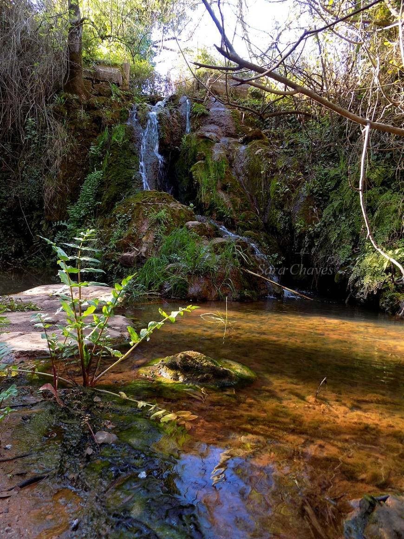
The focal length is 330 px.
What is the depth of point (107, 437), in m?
1.212
